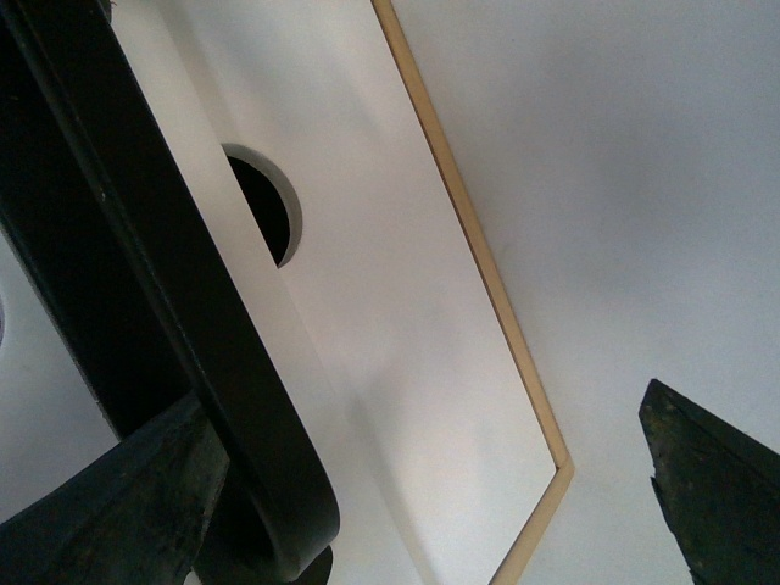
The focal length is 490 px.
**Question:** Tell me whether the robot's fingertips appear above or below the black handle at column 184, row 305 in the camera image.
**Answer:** below

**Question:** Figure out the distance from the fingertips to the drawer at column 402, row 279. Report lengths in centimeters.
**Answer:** about 8.5 cm

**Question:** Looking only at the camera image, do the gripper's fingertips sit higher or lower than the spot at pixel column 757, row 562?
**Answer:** higher

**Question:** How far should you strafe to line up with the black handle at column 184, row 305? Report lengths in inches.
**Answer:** left 1.7 in

